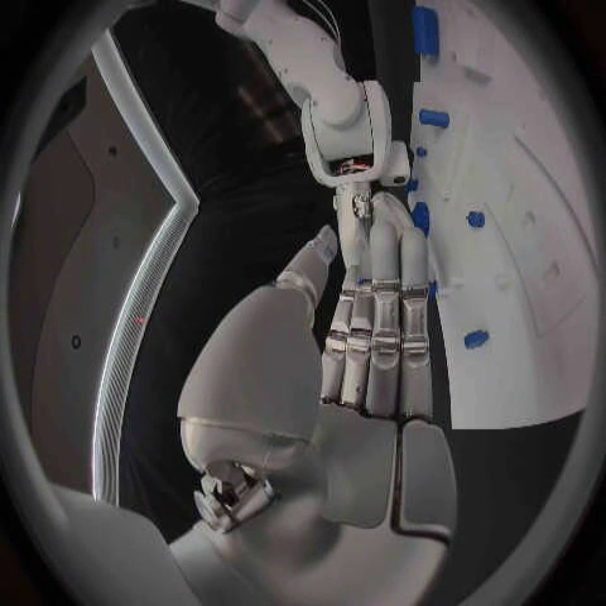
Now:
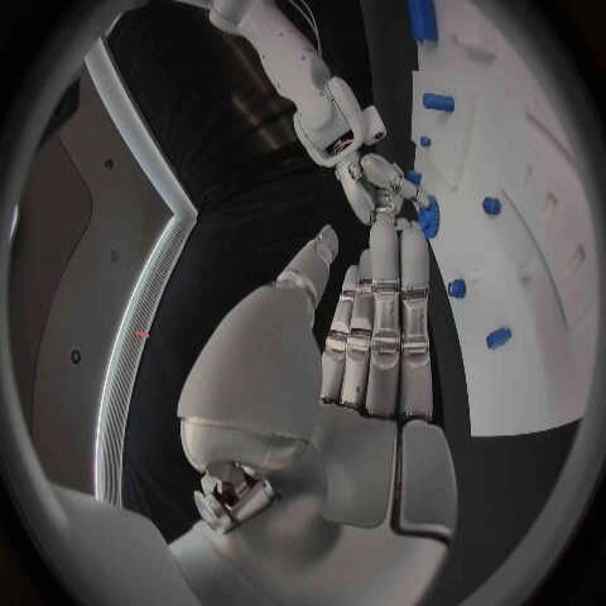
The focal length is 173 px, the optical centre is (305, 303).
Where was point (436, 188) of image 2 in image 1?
[428, 197]
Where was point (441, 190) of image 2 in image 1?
[432, 199]
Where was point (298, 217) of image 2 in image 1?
[299, 212]
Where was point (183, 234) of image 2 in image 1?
[185, 222]
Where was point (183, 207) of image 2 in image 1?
[185, 196]
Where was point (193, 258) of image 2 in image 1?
[194, 246]
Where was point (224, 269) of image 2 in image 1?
[224, 259]
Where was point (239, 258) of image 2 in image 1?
[239, 248]
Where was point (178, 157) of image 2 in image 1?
[182, 145]
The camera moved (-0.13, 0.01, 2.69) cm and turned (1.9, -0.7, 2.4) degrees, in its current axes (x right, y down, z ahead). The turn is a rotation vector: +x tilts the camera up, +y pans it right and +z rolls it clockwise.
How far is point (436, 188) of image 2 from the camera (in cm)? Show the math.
Same point in image 1: (428, 197)
Lens distortion: too large to triangulate
Estimated depth ≈ 21.4 cm
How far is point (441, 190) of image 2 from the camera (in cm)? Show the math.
Same point in image 1: (432, 199)
Lens distortion: too large to triangulate
Estimated depth ≈ 19.9 cm
